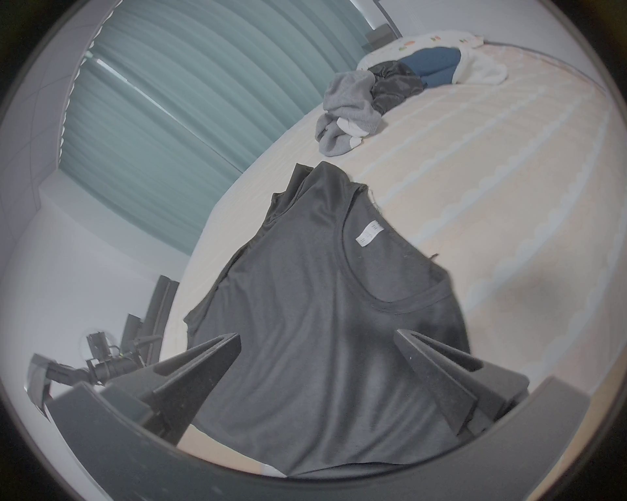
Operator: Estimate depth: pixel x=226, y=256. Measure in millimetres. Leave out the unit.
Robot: 486
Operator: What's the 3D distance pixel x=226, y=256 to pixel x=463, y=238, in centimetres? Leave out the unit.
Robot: 54.3
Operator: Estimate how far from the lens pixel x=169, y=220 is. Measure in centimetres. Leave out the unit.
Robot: 177.8
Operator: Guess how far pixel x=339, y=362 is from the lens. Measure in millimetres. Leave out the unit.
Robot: 140
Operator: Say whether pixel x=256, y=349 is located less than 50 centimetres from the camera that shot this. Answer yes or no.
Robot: Yes
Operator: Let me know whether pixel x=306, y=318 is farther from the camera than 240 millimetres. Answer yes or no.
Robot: No
